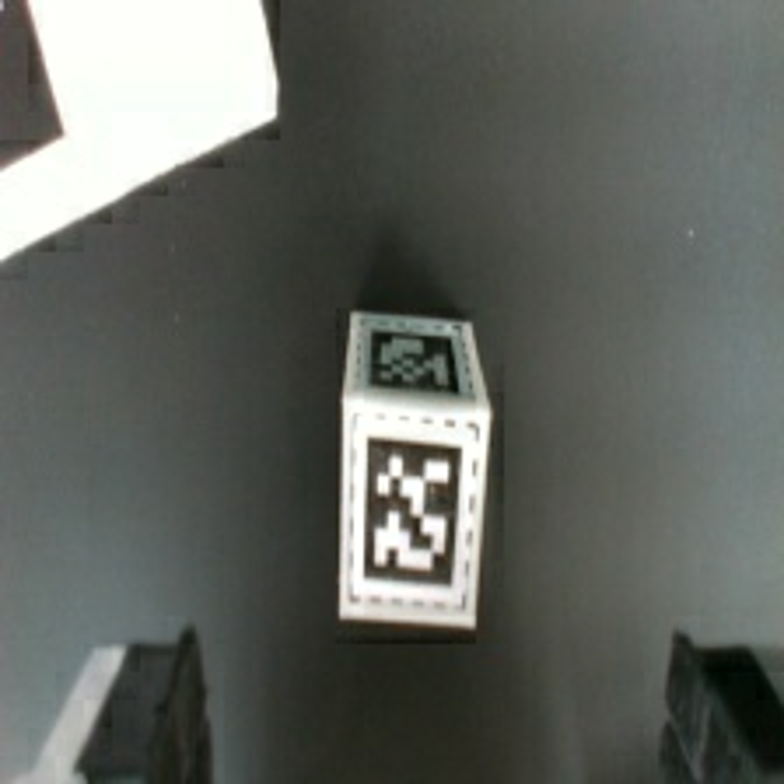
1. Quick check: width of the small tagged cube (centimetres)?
2.9
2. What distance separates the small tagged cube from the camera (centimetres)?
11.4
